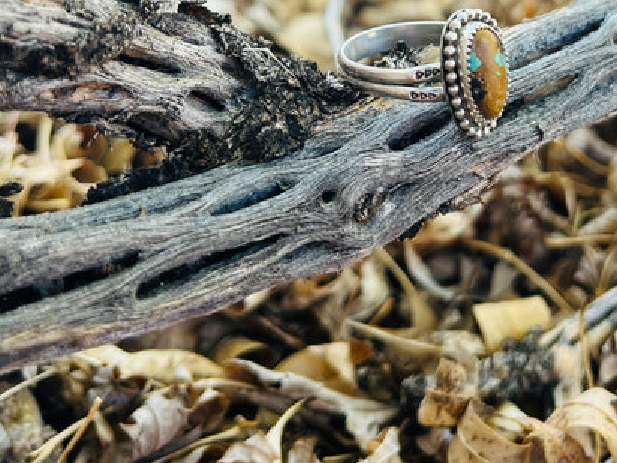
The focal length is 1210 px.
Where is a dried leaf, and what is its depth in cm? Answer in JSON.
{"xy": [339, 402], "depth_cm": 18.7}
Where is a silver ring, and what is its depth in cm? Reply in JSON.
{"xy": [453, 69], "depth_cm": 18.0}
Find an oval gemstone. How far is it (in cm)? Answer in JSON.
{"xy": [488, 74], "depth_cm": 18.1}
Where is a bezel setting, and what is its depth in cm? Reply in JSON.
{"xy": [462, 69], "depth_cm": 17.9}
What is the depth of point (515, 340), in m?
0.195
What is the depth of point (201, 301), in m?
0.167
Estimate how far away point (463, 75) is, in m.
0.178
